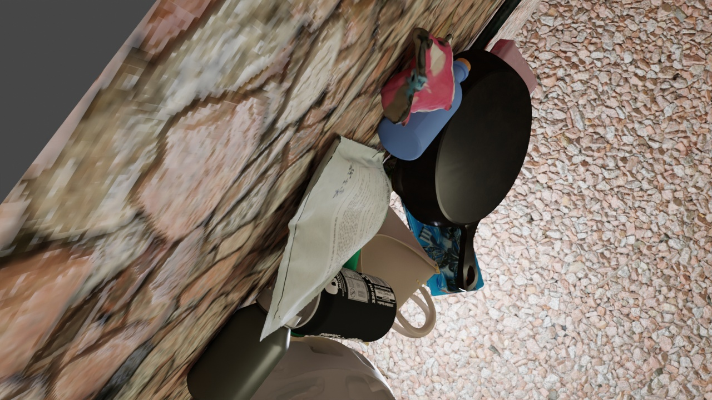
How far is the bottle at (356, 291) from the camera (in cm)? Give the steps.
Opposite edges: (366, 246), (292, 334)
Physical size ≈ 14.9 cm
Size in the image = √((366 − 292)² + (334 − 246)²) = 115 px
Focal length ≈ 510 px
Distance from the camera = focal length × physical size / size in the image = 510 × 14.9 / 115 = 66.1 cm
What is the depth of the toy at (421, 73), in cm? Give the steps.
Opposite edges: (416, 27), (416, 112)
Physical size ≈ 6.2 cm
Size in the image = 112 − 27 = 85 px
Distance from the camera = focal length × physical size / size in the image = 510 × 6.2 / 85 = 37.2 cm
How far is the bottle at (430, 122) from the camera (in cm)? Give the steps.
Opposite edges: (380, 141), (469, 69)
Physical size ≈ 11.2 cm
Size in the image = √((469 − 380)² + (141 − 69)²) = 114 px
Distance from the camera = focal length × physical size / size in the image = 510 × 11.2 / 114 = 50.1 cm
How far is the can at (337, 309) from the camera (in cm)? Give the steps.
Opposite edges: (298, 313), (396, 312)
Physical size ≈ 11.1 cm
Size in the image = √((396 − 298)² + (313 − 312)²) = 98 px
Distance from the camera = focal length × physical size / size in the image = 510 × 11.1 / 98 = 57.8 cm
